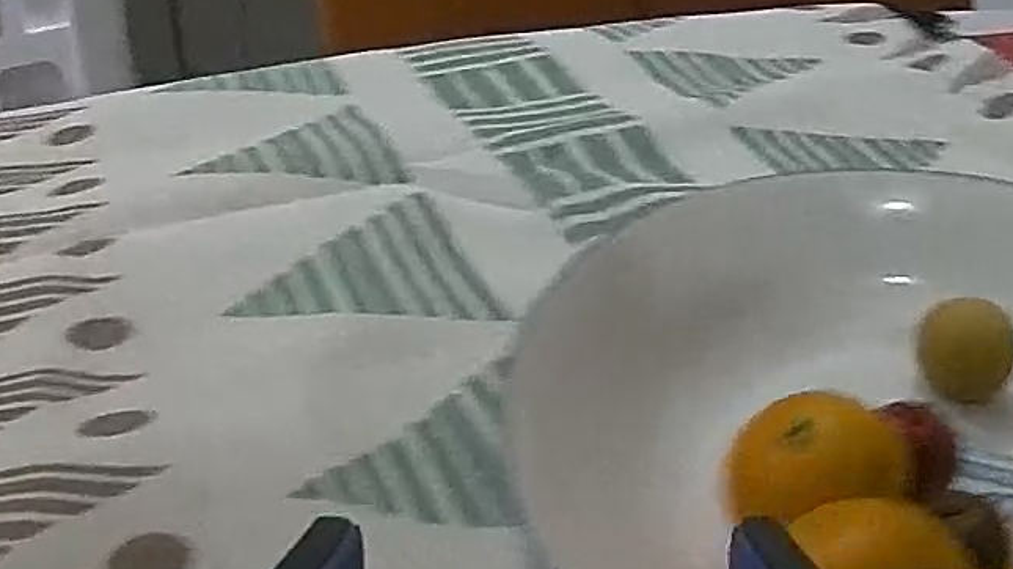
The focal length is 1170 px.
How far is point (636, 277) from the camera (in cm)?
27.8
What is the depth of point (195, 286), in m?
0.327
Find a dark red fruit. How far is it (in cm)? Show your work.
Pixel: (924, 433)
Endpoints: (906, 399), (944, 496)
Size in the image = √((944 − 906)² + (496 − 399)²) = 104 px
True size ≈ 2.2 cm
Distance from the camera = focal length × true size / size in the image = 1170 × 2.2 / 104 = 24.8 cm
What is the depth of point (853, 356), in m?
0.294
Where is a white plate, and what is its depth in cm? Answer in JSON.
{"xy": [740, 297], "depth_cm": 29.1}
